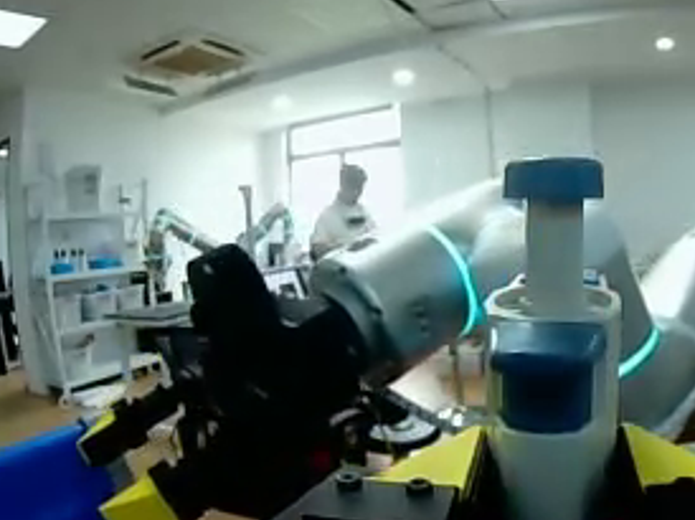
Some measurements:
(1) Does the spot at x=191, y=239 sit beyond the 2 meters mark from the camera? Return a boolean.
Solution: True
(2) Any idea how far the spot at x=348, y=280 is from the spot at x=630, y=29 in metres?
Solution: Roughly 4.01 meters
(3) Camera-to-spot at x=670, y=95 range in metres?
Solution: Roughly 4.29 meters
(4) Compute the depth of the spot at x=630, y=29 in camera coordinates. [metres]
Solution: Roughly 3.34 meters
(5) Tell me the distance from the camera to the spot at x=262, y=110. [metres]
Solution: Roughly 5.59 meters
